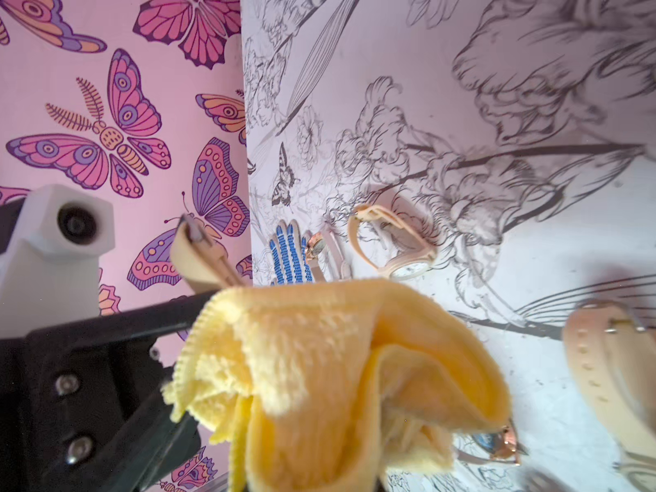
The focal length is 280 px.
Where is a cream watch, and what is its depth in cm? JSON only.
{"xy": [424, 258], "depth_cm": 18.6}
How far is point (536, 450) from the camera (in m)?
0.159
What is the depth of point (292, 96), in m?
0.335
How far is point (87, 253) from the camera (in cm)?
14.4
